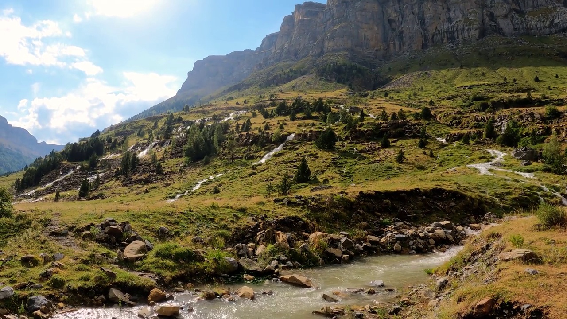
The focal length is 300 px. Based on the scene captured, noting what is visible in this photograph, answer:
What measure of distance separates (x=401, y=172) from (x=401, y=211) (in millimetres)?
28219

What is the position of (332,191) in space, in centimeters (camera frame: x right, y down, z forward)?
(489, 324, 2991)

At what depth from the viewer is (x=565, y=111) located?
237 ft

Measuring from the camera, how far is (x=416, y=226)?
25891 mm

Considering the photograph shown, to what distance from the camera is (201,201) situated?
27.3m

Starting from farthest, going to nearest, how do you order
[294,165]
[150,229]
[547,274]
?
[294,165] > [150,229] > [547,274]

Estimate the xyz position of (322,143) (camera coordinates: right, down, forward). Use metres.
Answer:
(9.98, -4.00, 75.50)

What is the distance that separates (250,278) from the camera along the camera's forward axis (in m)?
15.1

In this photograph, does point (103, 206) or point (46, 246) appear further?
point (103, 206)

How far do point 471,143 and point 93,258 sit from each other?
255 ft

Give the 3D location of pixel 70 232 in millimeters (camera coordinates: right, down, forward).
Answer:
(-12088, 4155, 16812)

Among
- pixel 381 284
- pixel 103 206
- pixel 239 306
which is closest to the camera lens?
pixel 239 306

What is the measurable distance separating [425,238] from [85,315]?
840 inches

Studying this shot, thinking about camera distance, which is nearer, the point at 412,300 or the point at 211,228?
the point at 412,300

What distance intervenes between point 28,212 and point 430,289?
909 inches

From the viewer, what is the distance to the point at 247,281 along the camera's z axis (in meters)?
14.9

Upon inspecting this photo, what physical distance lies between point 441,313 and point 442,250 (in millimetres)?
12971

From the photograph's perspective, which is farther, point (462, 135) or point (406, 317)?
point (462, 135)

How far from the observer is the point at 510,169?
49.7 metres

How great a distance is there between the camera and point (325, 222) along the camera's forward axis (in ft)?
79.0

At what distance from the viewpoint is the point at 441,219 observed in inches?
1094

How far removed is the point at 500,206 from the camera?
108 ft

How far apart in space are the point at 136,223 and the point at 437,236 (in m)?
21.7
